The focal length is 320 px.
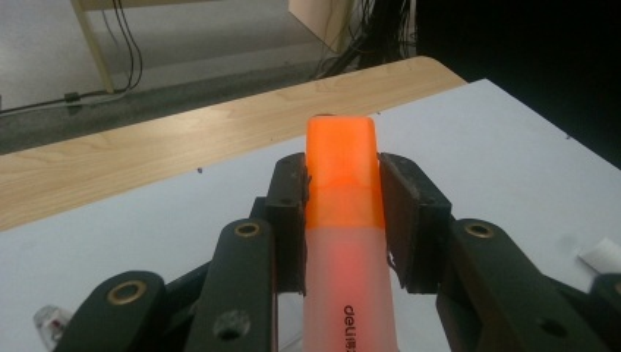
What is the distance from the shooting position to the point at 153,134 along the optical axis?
1.038 feet

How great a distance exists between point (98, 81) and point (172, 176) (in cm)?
144.4

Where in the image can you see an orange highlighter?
[344, 220]

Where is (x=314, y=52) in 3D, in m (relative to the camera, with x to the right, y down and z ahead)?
(0.031, -0.717, 1.846)

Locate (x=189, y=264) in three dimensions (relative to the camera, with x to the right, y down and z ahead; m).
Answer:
(-0.081, 0.061, 0.214)

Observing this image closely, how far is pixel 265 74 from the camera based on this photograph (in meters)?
1.618

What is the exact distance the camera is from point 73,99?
1302 mm

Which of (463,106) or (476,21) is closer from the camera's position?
(463,106)

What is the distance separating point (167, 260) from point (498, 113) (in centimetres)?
39.6

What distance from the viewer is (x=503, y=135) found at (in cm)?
36.0

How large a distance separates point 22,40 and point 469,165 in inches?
81.87

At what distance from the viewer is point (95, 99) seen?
132.3 centimetres

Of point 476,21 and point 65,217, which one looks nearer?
point 65,217

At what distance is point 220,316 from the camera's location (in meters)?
0.049

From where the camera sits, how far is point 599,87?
0.623 m

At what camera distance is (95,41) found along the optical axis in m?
1.229

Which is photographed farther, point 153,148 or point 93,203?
point 153,148

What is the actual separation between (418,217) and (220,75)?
5.340 ft
